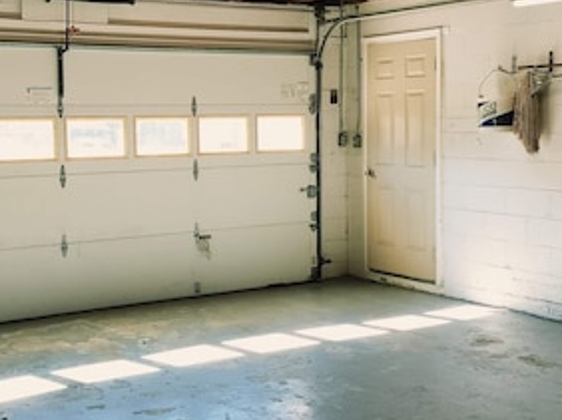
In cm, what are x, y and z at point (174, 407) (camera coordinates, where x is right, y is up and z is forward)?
(-56, -103, 448)

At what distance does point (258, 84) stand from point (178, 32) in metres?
0.89

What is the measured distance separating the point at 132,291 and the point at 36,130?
1515 mm

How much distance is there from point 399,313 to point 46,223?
109 inches

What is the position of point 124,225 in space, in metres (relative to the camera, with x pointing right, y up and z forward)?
(-1.26, -0.13, 6.79)

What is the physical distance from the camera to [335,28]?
25.6 ft

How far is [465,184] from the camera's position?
6965 mm

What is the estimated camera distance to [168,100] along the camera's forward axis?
6.95 metres

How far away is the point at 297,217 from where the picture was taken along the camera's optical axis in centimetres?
776

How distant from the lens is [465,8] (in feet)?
22.3

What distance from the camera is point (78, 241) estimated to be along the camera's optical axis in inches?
258

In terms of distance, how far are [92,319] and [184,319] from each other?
0.69 meters

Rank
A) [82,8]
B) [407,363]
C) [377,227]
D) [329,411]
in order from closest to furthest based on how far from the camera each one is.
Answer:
[329,411], [407,363], [82,8], [377,227]

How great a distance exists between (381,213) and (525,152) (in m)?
1.64

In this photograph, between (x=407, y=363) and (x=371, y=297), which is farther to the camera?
(x=371, y=297)

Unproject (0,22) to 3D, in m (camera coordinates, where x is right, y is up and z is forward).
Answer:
(-2.08, 1.39, 6.12)

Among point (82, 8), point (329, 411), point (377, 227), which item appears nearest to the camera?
point (329, 411)

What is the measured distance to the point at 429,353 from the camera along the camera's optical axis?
5.54 meters

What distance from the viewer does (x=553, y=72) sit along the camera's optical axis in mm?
6252

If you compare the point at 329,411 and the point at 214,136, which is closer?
the point at 329,411

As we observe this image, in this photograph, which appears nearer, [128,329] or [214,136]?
[128,329]

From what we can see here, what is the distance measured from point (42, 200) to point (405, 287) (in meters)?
3.20

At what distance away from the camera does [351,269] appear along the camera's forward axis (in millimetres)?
8139
